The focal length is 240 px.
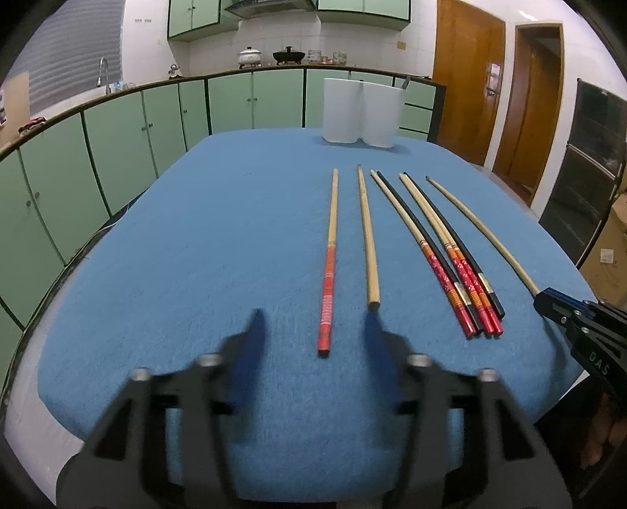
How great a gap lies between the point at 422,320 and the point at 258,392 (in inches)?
3.93

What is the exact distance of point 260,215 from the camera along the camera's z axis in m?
0.208

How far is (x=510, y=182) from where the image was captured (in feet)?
6.474

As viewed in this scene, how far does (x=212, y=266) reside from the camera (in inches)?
6.25

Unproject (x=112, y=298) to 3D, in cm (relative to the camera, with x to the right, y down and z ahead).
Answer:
(-15.0, 3.0, 12.8)

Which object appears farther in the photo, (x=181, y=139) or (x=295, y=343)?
(x=181, y=139)

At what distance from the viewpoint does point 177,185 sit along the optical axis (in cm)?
26.5

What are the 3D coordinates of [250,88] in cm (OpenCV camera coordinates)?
(-56.6, -147.3, 166.7)

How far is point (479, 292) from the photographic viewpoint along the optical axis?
14.0 centimetres

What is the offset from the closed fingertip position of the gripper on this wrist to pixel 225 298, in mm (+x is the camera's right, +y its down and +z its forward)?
(-55, -10, 8)

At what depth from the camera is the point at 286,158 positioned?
32.5 centimetres

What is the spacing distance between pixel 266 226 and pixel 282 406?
14.1 centimetres

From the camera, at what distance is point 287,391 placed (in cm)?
9.9

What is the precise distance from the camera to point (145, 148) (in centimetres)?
117.4

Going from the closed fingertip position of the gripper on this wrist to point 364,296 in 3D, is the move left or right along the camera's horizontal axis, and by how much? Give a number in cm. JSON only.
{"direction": "right", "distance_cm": 3.0}

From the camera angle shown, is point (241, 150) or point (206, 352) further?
point (241, 150)

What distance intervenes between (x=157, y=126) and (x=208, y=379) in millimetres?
1842

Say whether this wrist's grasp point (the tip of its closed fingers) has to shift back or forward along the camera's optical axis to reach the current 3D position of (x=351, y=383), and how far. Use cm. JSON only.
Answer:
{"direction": "back", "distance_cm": 2.7}

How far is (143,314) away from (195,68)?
10.204 feet

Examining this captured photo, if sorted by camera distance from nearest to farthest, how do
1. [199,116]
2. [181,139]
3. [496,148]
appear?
[181,139] → [199,116] → [496,148]

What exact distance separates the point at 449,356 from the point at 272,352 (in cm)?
9.8

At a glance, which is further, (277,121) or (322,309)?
(277,121)

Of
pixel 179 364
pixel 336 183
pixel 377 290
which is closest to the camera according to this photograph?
pixel 179 364

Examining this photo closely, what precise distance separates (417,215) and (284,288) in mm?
155

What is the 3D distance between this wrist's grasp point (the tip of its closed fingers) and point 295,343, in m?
0.018

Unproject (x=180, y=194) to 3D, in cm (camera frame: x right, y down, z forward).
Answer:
(-15.9, -7.4, 24.5)

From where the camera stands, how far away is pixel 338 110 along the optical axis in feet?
1.185
